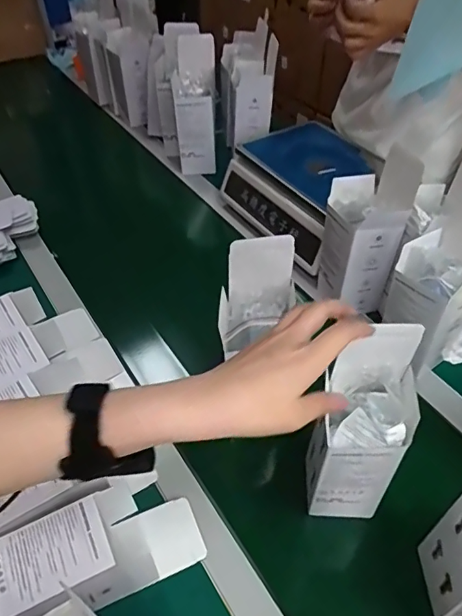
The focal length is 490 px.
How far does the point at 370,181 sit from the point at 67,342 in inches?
18.91

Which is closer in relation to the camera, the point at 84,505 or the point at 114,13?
the point at 84,505

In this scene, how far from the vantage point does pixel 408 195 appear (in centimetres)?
61.1

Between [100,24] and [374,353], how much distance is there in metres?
1.006

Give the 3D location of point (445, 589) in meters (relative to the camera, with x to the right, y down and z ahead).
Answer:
(0.197, 0.259, 0.454)

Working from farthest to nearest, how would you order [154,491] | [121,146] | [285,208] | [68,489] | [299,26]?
[299,26], [121,146], [285,208], [154,491], [68,489]

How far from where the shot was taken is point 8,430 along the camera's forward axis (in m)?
0.302

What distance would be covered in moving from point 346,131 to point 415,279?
0.517 meters

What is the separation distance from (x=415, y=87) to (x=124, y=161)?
105.9cm

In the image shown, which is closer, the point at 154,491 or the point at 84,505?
the point at 84,505

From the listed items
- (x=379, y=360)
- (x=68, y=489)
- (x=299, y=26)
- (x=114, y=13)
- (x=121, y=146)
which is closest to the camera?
(x=379, y=360)

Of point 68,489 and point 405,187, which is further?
point 405,187

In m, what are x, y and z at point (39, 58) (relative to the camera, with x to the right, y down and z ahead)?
(-0.592, -0.771, 1.527)

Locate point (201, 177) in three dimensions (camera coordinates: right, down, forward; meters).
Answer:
(-0.061, -0.270, 1.025)

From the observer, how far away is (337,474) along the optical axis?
474mm

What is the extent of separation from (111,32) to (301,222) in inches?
25.68

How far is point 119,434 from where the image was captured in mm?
308

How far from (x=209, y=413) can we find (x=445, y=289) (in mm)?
369

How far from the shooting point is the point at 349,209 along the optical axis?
67.4 centimetres

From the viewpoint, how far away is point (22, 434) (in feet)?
0.991

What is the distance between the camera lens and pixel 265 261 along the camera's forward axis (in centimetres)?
50.9

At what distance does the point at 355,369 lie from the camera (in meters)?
0.452

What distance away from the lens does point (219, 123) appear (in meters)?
1.120
